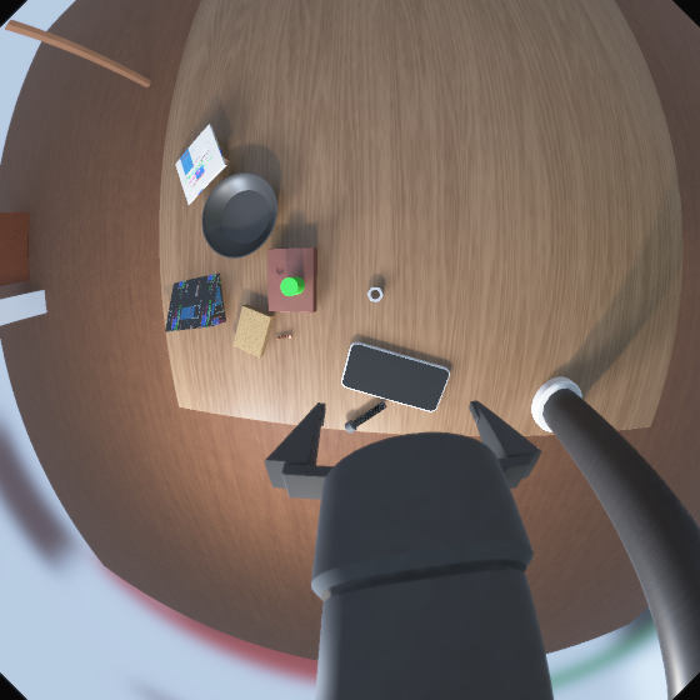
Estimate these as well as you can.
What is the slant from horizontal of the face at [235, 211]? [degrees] 0°
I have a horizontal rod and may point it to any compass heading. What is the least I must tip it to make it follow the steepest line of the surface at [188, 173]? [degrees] 16°
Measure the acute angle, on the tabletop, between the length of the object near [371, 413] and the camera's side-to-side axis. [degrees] 40°
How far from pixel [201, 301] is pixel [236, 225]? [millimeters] 131 mm
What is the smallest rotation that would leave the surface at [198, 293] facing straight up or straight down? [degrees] 28°
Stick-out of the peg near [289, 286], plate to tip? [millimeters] 29 mm
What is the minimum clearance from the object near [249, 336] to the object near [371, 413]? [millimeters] 167 mm
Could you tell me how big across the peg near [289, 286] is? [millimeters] 24 mm
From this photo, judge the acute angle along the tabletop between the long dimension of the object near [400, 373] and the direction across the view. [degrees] 14°
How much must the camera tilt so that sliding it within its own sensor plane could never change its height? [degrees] 18°
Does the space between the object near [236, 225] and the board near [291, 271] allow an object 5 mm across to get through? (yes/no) Yes
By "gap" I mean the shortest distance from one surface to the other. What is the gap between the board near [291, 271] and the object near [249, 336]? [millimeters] 8 mm
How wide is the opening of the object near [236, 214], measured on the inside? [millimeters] 126 mm
